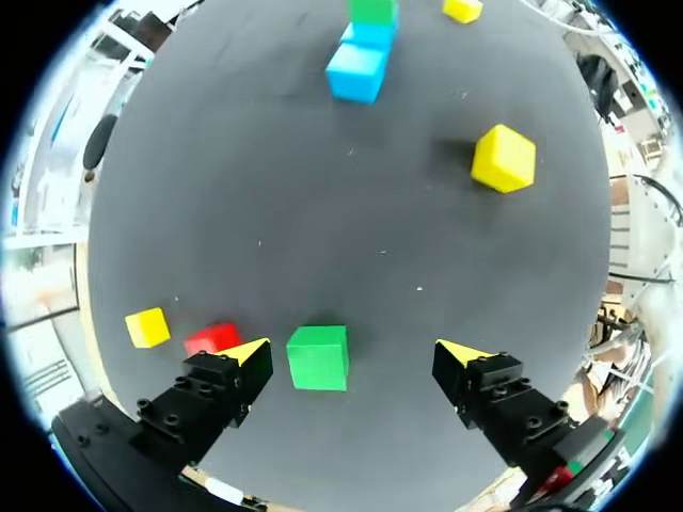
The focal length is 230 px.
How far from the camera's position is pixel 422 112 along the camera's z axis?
0.411ft

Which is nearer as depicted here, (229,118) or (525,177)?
(525,177)

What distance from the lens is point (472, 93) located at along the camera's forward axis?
0.121 m

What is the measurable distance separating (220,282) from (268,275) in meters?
0.040

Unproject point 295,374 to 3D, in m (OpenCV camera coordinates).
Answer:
(-0.032, 0.064, 0.111)

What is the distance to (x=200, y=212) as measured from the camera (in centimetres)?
13.8

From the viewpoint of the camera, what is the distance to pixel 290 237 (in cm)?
13.6

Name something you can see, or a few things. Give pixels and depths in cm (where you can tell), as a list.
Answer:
- red cube (215, 339): 11.7 cm
- small yellow cube (147, 328)
- desk (321, 213): 13.4 cm
- loose green cube (318, 357): 11.0 cm

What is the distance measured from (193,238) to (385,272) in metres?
0.143

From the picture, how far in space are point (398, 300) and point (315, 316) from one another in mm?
53

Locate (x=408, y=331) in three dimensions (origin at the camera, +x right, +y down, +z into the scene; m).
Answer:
(0.036, 0.045, 0.136)

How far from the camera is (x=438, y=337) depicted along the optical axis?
136 mm

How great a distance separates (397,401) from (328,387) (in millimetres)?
65

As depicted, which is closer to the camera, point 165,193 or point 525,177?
point 525,177

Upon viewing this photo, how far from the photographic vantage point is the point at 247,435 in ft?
0.499

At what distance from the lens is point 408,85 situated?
0.407 ft

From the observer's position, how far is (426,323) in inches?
5.33

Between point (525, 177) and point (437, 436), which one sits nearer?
point (525, 177)
